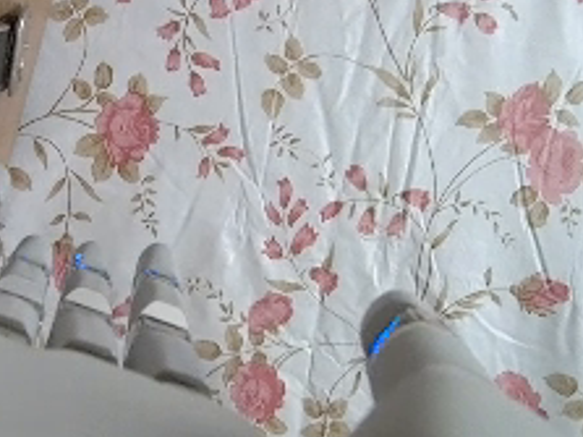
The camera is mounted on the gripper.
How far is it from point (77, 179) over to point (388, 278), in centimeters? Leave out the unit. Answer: 29.2
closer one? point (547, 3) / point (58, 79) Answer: point (58, 79)
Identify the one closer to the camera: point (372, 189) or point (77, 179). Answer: point (77, 179)
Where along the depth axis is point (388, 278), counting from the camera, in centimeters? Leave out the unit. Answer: 57.2
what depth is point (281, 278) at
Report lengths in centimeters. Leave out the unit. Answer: 54.1
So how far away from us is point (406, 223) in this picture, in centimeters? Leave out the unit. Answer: 57.9
